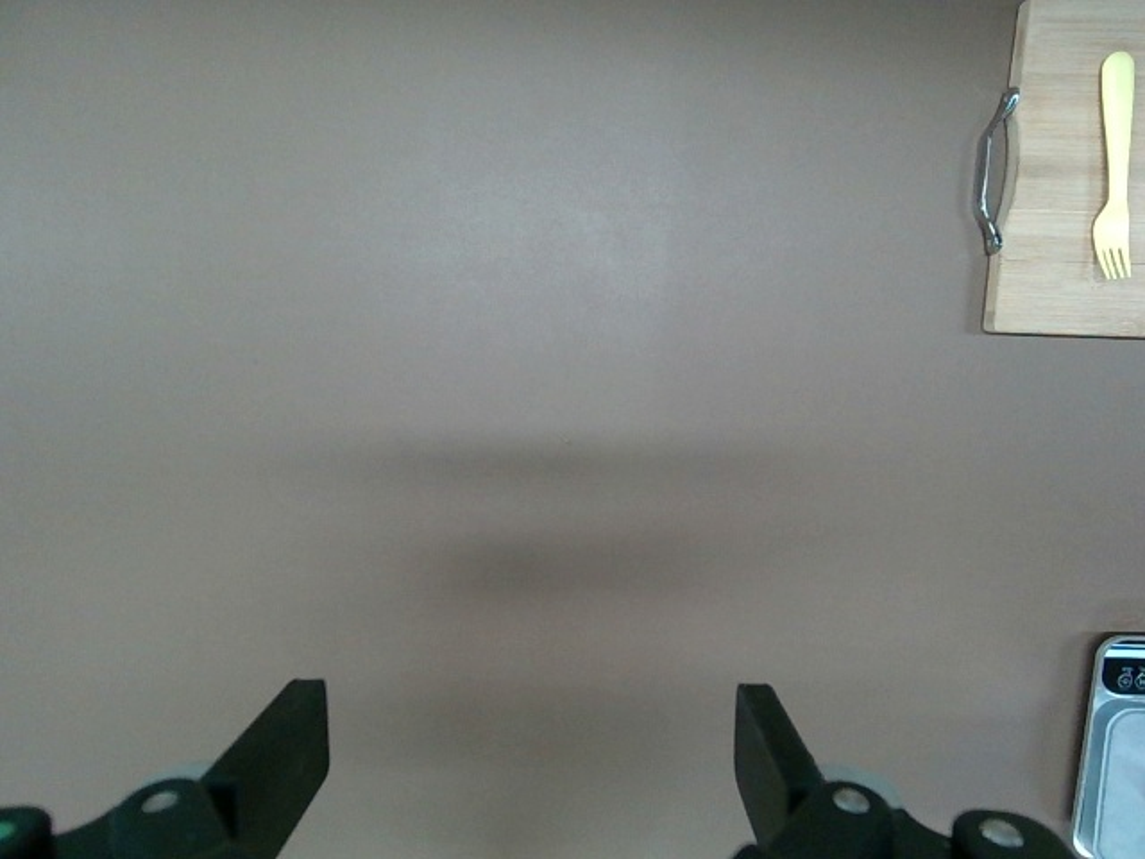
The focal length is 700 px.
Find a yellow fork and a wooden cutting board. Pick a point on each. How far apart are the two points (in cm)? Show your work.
Yellow fork: at (1113, 161), depth: about 50.7 cm
Wooden cutting board: at (1054, 305), depth: about 52.8 cm
Difference in the image plane: about 10.5 cm
Depth difference = 52.8 - 50.7 = 2.1 cm
Total distance = sqrt(difference in the image plane^2 + depth difference^2) = sqrt(10.5^2 + 2.1^2) = 10.7 cm
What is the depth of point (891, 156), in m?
0.516
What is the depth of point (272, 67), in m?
0.501
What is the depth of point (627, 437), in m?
0.551
